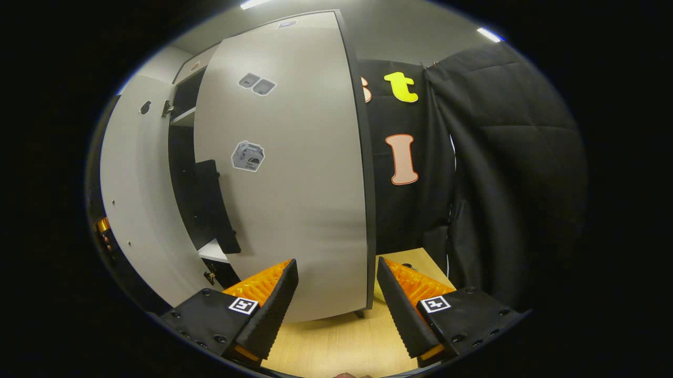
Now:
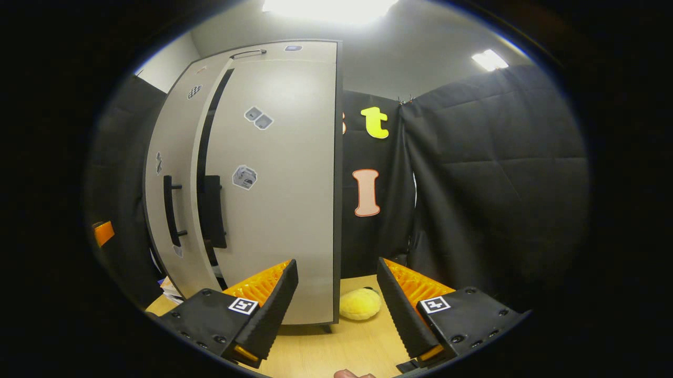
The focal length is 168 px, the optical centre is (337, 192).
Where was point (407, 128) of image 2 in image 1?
[436, 91]
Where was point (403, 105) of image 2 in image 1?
[427, 69]
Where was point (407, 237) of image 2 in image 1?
[448, 206]
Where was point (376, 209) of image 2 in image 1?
[414, 176]
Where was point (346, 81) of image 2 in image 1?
[359, 51]
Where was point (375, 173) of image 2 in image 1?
[410, 138]
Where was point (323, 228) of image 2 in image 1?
[351, 203]
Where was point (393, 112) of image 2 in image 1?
[418, 76]
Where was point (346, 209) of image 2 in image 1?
[382, 178]
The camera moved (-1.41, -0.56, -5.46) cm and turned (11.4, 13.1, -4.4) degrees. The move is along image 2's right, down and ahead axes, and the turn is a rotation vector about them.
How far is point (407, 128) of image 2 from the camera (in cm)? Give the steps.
Same point in image 1: (436, 91)
Lens distortion: too large to triangulate
Depth ≈ 102.5 cm
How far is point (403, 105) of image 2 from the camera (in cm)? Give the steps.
Same point in image 1: (427, 69)
Lens distortion: too large to triangulate
Depth ≈ 104.2 cm
